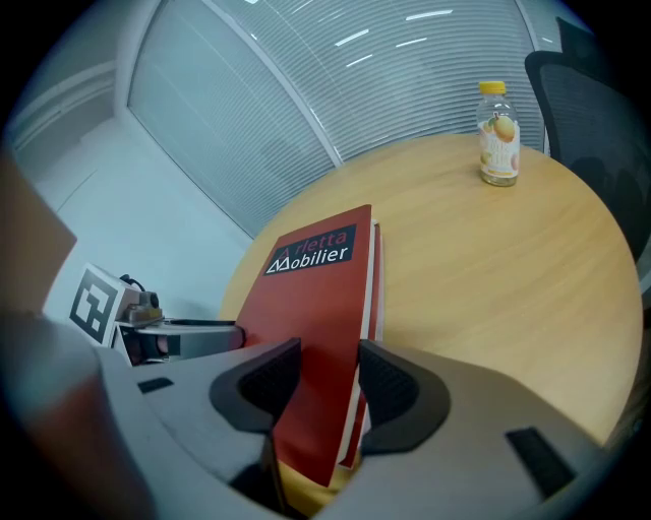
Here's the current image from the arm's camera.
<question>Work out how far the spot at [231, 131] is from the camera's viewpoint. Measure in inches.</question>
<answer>24.7 in</answer>
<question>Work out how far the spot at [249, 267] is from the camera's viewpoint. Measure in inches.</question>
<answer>18.8 in</answer>
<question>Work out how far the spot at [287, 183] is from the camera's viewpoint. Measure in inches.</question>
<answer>34.0 in</answer>
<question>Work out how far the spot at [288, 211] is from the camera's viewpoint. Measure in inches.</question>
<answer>24.7 in</answer>
